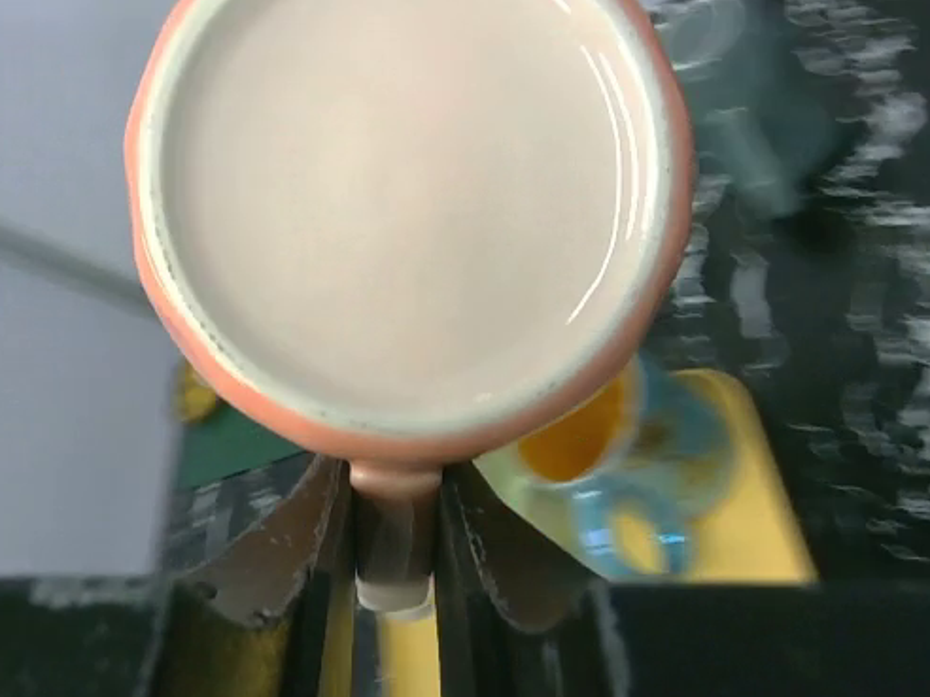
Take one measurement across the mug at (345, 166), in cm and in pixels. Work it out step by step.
Physical size ≈ 7.4 cm
Opposite edges: (171, 16), (600, 386)
Size in the image = √((600 - 171)² + (386 - 16)²) = 567 px
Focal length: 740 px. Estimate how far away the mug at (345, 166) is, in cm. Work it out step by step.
Depth = focal length · physical size / size in the image = 740 · 7.4 / 567 = 9.7 cm
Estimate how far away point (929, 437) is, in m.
0.357
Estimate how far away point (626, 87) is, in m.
0.097
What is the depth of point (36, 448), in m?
0.893
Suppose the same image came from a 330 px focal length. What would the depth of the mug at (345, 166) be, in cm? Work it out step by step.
Depth = focal length · physical size / size in the image = 330 · 7.4 / 567 = 4.3 cm
